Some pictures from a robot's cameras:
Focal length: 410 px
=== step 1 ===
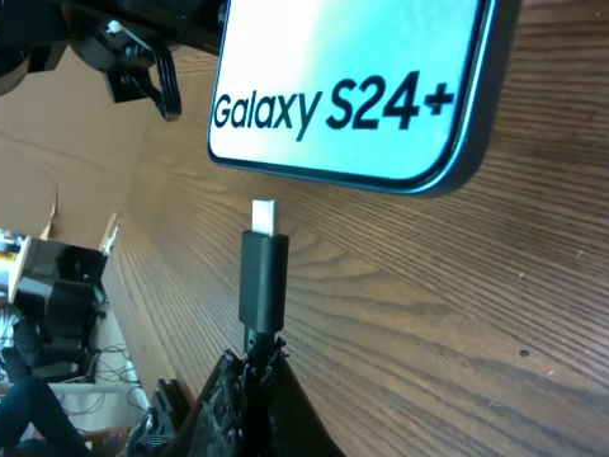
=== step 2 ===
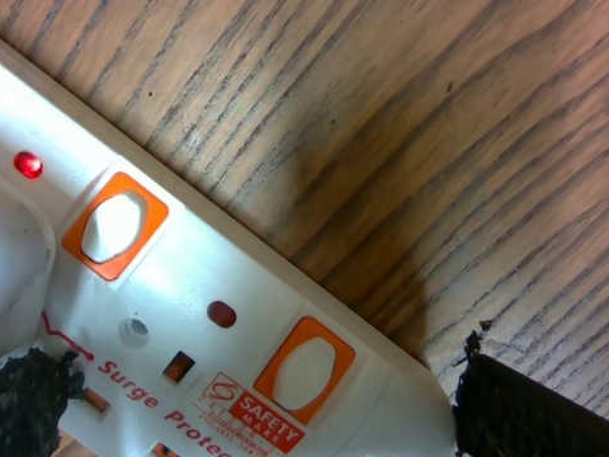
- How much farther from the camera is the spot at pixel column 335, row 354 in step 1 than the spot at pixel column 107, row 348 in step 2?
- 6.9 inches
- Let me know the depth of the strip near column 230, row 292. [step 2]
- 3.7 inches
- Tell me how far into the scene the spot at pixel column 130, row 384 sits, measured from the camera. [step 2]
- 3.7 inches
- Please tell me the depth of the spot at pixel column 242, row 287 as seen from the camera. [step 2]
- 3.7 inches
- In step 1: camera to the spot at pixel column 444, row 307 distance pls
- 8.7 inches
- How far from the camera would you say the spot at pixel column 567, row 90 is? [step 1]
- 7.9 inches
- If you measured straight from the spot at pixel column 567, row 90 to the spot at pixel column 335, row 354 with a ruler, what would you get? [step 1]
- 7.5 inches
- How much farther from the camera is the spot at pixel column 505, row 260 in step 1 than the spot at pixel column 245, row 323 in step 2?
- 4.3 inches
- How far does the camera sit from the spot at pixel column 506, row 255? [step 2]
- 4.5 inches
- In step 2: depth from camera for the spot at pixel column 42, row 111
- 3.5 inches
